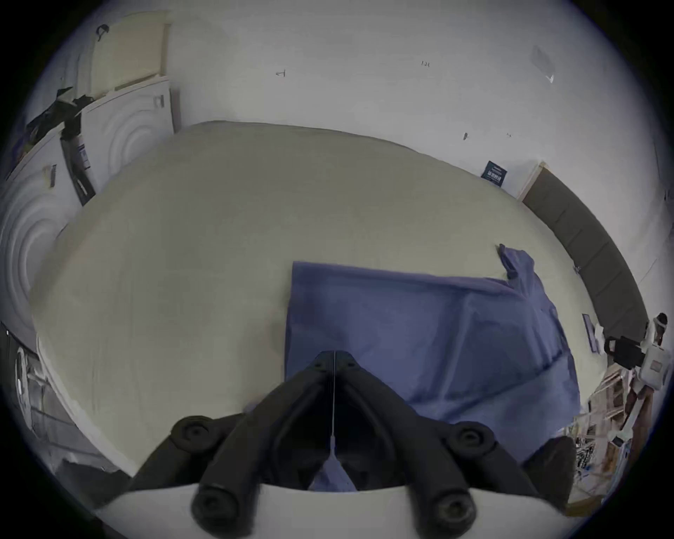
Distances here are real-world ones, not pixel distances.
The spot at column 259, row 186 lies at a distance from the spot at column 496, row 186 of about 128.4cm.
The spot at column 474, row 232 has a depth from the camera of 41.5cm.
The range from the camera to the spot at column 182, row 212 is 28.4cm.
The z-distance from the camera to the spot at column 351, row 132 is 82.9cm.
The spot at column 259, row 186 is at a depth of 36.5cm.
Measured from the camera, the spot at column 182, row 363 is 15.7cm away.
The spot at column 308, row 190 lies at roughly 38.1cm from the camera.
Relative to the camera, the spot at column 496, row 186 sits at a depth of 88.4cm.
